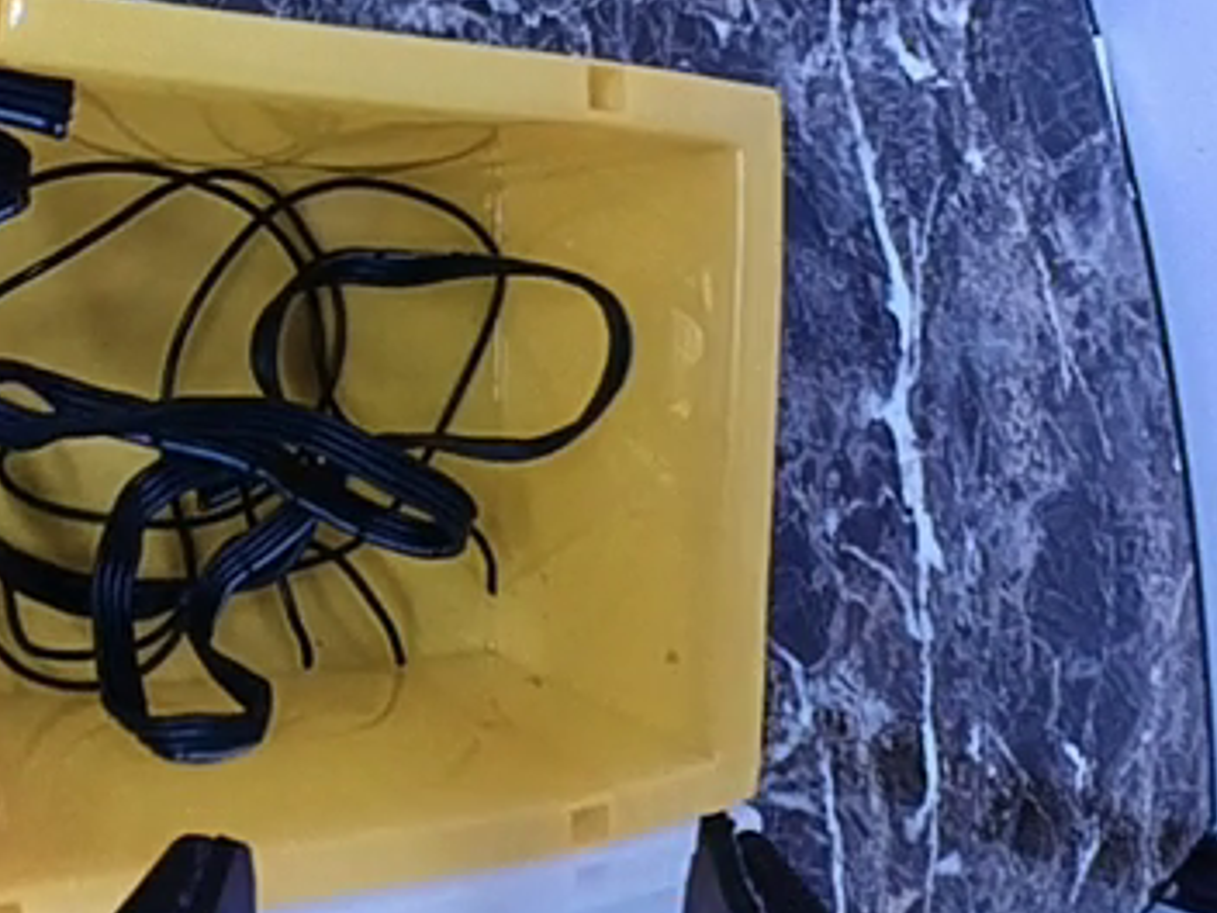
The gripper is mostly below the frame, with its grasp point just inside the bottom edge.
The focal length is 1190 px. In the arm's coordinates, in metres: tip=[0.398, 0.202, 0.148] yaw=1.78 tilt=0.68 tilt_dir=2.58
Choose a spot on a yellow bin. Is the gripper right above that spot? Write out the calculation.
Yellow bin: pixel (572, 710)
Going straight down, the gripper lands at: (145, 603)
Gap right in the picture ≈ 0.066 m
Gap up in the picture ≈ -0.020 m
Picture right, in the arm's axes = (cos(yaw), sin(yaw)) = (cos(1.78), sin(1.78)) = (-0.208, 0.978)
Picture up, in the arm's axes = (-sin(yaw), cos(yaw)) = (-0.978, -0.208)
Move = gap right * picture right + gap up * picture up = 0.066 * (-0.208, 0.978) + (-0.020) * (-0.978, -0.208) = (0.006, 0.069) m
Target = tip + move = (0.398, 0.202) + (0.006, 0.069) = (0.404, 0.271) m
Distance to move = sqrt(0.006^2 + 0.069^2) = 0.069 m
Lined up (within 0.02 m)? 0.069 >= 0.02, so no
